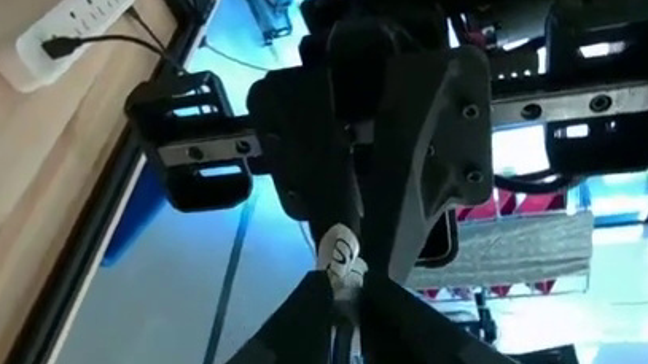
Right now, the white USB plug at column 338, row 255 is 8 mm from the gripper tips.
